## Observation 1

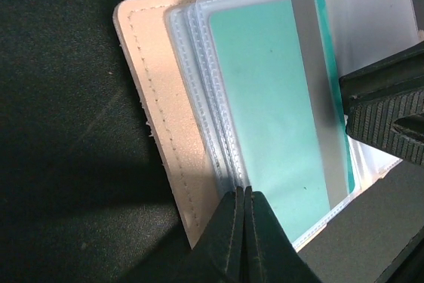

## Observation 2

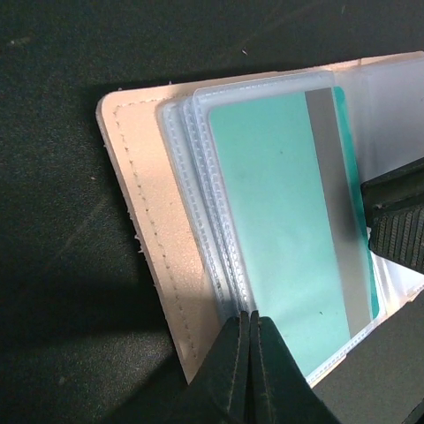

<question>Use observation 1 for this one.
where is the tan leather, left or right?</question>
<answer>Left</answer>
